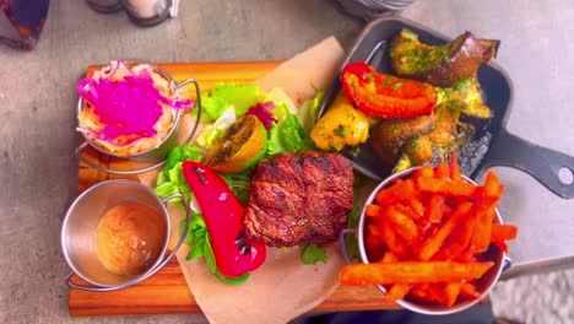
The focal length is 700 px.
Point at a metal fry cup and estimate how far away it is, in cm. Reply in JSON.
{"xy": [426, 306], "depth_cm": 40.1}
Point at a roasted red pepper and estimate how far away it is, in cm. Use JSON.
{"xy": [223, 221], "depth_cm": 46.1}
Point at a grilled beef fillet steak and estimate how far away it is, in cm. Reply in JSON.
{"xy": [299, 199], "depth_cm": 45.3}
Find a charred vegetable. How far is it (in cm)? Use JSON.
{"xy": [440, 58], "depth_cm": 47.5}
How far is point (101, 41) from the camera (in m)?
0.55
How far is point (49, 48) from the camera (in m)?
0.55
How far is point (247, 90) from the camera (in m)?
0.50
